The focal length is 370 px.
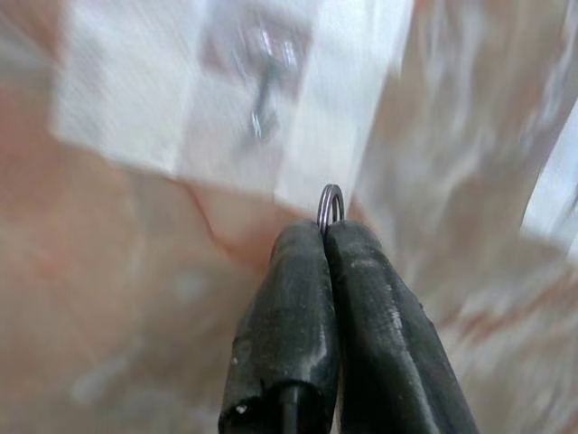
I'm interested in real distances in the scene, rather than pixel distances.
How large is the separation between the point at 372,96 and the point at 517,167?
10.7 centimetres

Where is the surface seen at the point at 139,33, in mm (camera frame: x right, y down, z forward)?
(-40, -49, 99)

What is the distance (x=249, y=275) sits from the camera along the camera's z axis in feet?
0.453

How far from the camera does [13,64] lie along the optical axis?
0.295 ft

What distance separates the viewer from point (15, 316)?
0.106 metres

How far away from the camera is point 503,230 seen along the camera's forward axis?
0.202 metres

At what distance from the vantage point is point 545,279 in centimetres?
24.0

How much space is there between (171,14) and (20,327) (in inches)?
4.01

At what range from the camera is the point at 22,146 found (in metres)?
0.095

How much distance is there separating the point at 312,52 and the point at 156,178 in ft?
0.214

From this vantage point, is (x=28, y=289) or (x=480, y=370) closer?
(x=28, y=289)

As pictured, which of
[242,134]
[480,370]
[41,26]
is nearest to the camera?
[41,26]

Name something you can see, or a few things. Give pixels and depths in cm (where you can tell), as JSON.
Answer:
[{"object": "hook", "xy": [262, 89], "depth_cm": 11.7}, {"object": "thin metal ring", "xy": [331, 204]}]

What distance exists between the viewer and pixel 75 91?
0.098 meters

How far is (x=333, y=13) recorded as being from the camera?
0.393 ft

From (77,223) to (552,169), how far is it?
0.234 metres

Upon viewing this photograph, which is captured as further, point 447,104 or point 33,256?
point 447,104

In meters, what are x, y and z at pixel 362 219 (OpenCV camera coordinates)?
(0.032, 0.003, 0.154)
